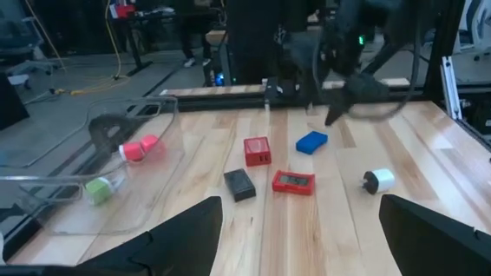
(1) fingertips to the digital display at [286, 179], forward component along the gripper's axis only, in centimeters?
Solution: 31.8 centimeters
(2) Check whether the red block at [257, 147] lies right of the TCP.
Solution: no
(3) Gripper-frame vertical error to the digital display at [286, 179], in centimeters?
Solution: down by 13.0 centimeters
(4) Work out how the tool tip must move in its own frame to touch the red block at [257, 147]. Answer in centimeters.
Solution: left by 5.3 centimeters, down by 10.1 centimeters and forward by 39.9 centimeters
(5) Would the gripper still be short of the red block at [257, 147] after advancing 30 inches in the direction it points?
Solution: no
